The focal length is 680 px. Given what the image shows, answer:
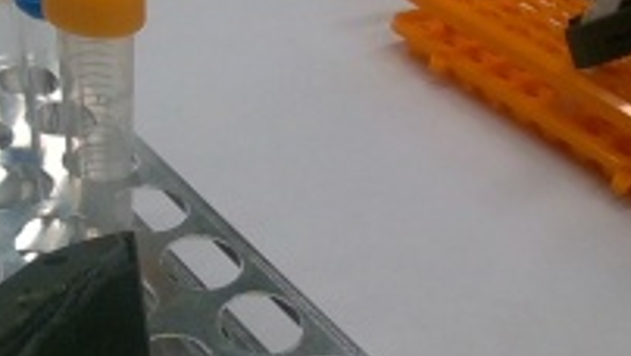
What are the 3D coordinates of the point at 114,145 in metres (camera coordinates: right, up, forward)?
(-0.050, 0.008, 0.180)

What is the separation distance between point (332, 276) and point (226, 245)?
0.357ft

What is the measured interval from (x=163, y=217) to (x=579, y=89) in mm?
258

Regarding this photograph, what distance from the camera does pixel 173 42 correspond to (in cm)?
41.3

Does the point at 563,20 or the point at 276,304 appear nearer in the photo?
the point at 276,304

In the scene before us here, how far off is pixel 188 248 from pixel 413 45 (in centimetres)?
30.0

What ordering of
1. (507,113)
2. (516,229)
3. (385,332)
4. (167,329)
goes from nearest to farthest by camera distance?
(167,329), (385,332), (516,229), (507,113)

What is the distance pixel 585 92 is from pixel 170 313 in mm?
277

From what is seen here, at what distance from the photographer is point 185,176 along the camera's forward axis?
0.315 meters

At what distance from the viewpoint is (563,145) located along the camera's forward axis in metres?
0.386

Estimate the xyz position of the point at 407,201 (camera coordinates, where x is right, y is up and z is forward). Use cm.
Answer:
(4.5, -1.2, 32.6)

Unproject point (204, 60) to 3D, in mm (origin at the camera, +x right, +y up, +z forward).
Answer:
(-61, 65, 403)

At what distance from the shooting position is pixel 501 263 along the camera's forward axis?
300mm

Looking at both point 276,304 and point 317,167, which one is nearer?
point 276,304

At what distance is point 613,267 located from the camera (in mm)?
311

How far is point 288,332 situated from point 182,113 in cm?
21.8

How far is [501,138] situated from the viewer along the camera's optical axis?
15.30 inches

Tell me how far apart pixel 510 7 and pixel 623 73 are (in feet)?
0.287

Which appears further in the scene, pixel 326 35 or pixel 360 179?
pixel 326 35

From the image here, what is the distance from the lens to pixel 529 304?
0.281m

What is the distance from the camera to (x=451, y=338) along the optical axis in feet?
0.849

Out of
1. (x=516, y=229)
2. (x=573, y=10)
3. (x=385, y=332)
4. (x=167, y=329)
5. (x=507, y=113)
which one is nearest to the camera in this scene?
(x=167, y=329)

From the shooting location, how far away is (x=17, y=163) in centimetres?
18.7
